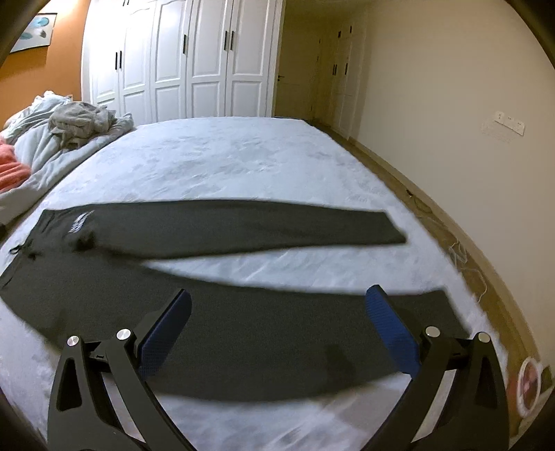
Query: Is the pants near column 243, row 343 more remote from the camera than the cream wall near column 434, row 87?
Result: nope
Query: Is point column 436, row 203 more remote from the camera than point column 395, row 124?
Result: nope
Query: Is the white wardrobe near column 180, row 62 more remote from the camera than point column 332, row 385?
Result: yep
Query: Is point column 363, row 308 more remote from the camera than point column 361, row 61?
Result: nope
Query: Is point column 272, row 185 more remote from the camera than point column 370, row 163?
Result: nope
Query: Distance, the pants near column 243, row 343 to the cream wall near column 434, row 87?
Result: 7 ft
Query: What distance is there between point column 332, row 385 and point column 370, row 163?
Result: 8 ft
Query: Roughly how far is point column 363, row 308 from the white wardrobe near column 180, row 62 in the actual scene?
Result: 8 ft
